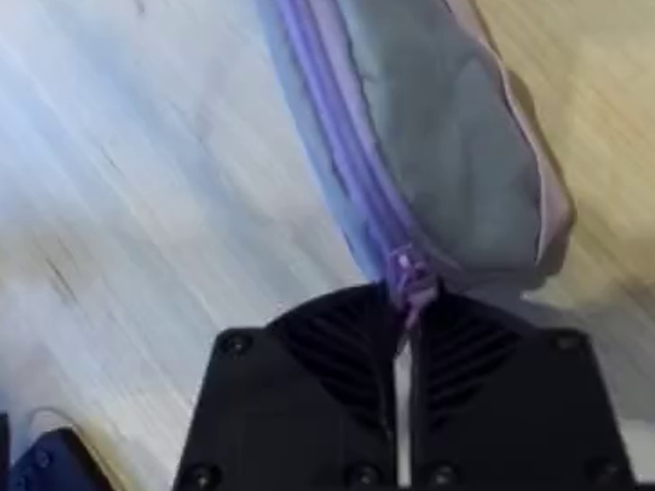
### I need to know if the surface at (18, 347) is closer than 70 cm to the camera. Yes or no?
yes

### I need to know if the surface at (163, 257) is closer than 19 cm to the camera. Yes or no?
no

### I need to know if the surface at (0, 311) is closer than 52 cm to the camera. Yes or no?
yes

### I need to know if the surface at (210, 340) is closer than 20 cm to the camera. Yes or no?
no

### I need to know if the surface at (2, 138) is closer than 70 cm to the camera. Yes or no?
yes

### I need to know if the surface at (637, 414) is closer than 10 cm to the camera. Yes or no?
no

